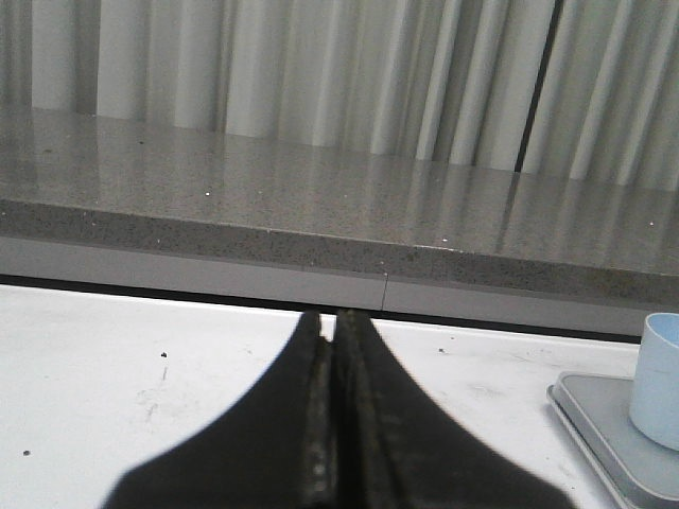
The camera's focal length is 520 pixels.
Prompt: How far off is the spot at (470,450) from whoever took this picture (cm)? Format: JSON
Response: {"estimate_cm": 6.8}

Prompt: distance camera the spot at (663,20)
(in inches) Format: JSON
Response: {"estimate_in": 45.1}

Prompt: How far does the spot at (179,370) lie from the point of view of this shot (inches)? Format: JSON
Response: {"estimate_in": 18.2}

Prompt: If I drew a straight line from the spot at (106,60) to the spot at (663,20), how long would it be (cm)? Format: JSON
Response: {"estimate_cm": 119.9}

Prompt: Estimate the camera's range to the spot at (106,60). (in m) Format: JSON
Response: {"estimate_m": 1.090}

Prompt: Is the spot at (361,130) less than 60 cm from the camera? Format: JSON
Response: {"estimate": false}

